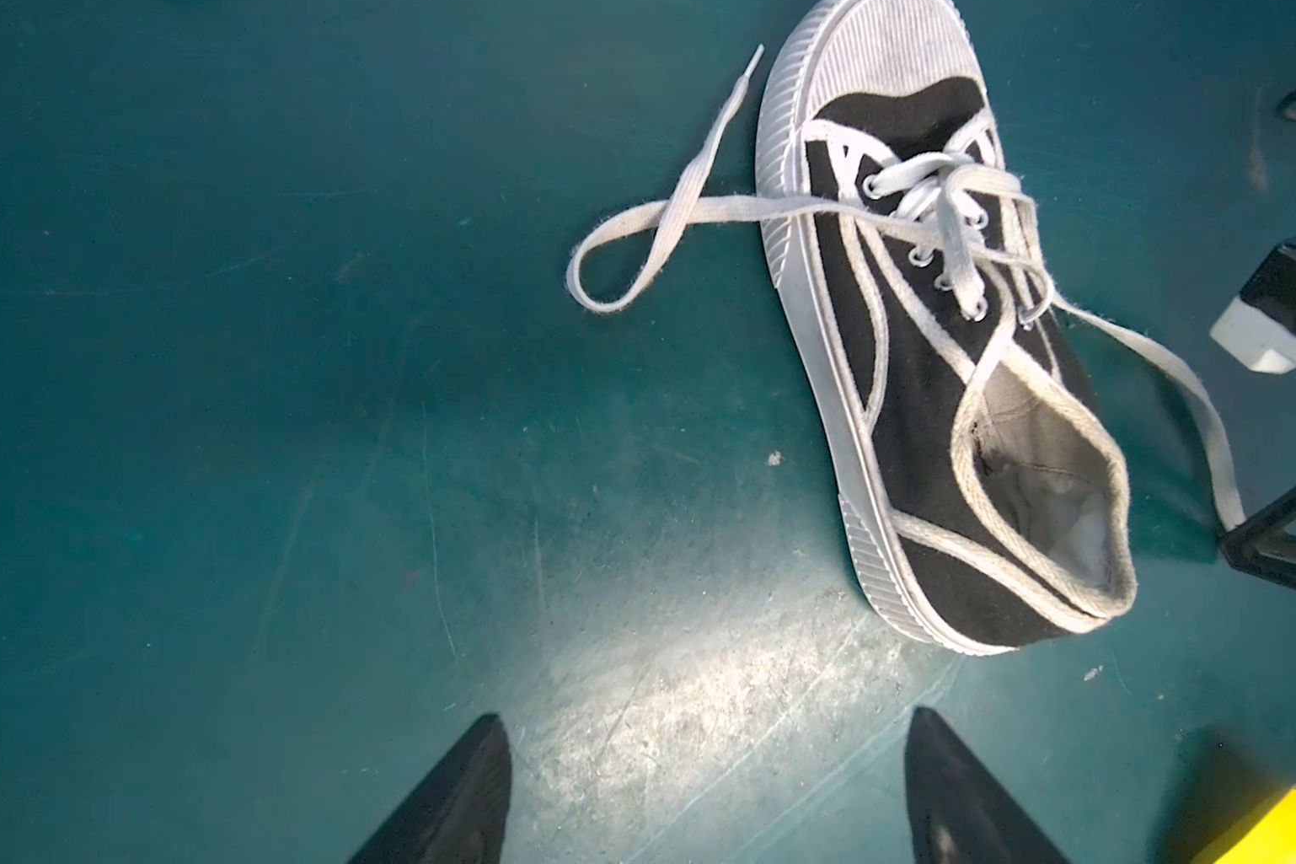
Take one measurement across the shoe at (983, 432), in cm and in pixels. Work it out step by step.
Actual span: about 21.9 cm
Opposite edges: (725, 102), (1123, 612)
Apparent span = sqrt((1123 - 725)^2 + (612 - 102)^2) = 647 px
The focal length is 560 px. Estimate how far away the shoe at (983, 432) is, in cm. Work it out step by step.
Depth = focal length * actual span / apparent span = 560 * 21.9 / 647 = 19.0 cm
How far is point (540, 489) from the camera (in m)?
0.216
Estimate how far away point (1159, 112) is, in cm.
28.2
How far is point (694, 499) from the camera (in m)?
0.229
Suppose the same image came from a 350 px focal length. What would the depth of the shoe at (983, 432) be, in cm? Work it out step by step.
Depth = focal length * actual span / apparent span = 350 * 21.9 / 647 = 11.8 cm
